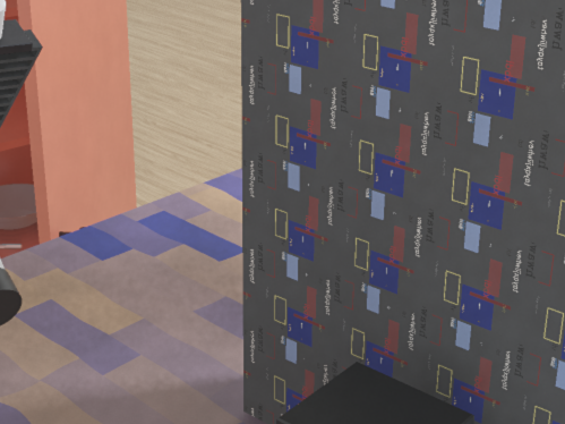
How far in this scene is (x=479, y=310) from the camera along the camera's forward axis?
466mm

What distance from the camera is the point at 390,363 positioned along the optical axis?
0.512 meters

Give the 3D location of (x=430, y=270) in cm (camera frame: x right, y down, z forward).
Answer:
(6.8, 2.7, 47.6)

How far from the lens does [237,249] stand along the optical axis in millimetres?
780

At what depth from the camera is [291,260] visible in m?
0.533

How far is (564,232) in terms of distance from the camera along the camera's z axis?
1.392 ft

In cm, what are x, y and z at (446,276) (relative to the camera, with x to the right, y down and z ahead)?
(7.4, 2.9, 47.1)

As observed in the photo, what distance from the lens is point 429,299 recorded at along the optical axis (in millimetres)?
482

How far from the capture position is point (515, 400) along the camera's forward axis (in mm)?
470

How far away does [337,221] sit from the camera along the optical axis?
50.3cm

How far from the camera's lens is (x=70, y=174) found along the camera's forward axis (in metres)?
1.264

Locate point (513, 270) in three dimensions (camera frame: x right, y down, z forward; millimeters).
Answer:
(99, 25, 447)
